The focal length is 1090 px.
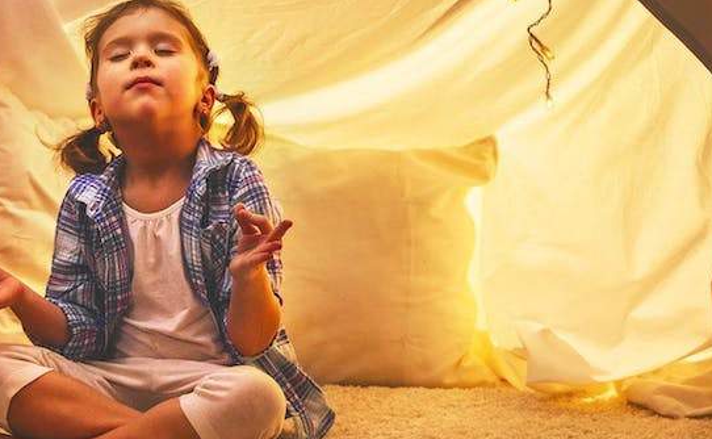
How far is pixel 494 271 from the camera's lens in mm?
1978

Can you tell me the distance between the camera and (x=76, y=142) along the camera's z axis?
1730mm

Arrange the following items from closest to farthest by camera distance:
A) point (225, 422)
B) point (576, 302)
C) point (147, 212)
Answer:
point (225, 422), point (147, 212), point (576, 302)

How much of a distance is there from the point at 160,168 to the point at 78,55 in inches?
13.7

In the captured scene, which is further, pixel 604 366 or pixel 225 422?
pixel 604 366

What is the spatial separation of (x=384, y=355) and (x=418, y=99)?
46 cm

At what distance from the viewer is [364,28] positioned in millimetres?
1836

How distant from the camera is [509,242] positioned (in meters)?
1.98

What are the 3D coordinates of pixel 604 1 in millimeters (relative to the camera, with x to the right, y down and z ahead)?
(412, -360, 1803)

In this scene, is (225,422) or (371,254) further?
(371,254)

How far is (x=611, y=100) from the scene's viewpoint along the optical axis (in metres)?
1.87

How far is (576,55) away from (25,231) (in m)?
0.96

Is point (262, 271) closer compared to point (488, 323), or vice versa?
point (262, 271)

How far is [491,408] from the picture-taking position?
1.73 metres

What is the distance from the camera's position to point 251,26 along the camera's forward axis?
1849 millimetres

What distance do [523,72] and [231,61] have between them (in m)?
0.51

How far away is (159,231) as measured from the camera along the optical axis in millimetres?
1556

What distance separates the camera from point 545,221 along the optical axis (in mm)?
1939

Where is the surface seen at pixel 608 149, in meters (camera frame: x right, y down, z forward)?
(0.43, -0.12, 1.87)

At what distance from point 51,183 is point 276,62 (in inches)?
17.0

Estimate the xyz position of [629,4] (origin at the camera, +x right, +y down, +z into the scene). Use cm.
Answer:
(45, -35, 180)

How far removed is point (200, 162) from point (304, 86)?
452mm

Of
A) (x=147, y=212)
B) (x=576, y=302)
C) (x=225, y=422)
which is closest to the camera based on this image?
(x=225, y=422)
